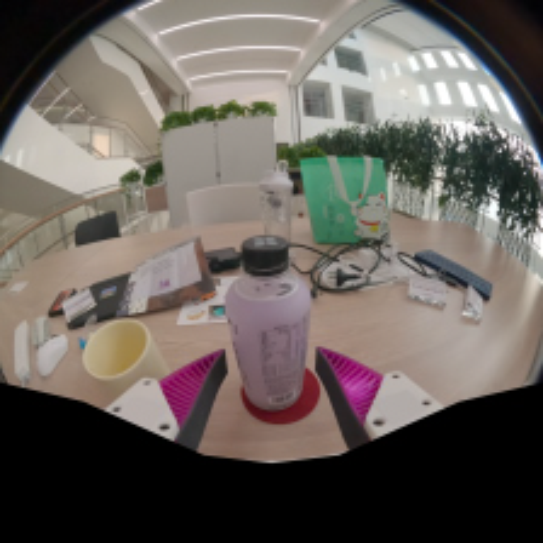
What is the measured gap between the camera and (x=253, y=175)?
2.633m

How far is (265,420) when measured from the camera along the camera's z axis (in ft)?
0.578

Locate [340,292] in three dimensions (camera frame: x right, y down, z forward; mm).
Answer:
(127, 41, 382)

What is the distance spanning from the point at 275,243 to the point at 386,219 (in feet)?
1.787

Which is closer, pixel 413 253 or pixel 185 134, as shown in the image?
pixel 413 253

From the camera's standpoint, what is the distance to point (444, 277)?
39.8cm

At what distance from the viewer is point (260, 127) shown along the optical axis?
235.0cm

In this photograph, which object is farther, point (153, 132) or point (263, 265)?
point (153, 132)

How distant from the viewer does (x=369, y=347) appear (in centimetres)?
25.8

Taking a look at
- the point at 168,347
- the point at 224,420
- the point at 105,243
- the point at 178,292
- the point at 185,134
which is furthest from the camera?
the point at 185,134

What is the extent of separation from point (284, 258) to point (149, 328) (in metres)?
0.297

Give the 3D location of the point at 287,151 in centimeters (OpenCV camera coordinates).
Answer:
(20.5, -169.0, 267.6)

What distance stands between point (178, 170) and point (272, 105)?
5.347ft

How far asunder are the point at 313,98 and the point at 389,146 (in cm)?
397.9

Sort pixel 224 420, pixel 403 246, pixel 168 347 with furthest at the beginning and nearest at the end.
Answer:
pixel 403 246 > pixel 168 347 > pixel 224 420

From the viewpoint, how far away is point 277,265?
0.129 meters

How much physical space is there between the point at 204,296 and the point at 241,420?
257 millimetres

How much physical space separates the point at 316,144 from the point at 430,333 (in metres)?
5.309

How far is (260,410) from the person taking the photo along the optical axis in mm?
188

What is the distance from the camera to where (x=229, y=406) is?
19.2cm

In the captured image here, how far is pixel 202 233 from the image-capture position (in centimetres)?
78.0

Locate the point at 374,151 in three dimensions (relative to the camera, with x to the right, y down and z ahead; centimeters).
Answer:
(173.0, -202.2, 287.5)

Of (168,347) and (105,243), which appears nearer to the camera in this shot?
(168,347)
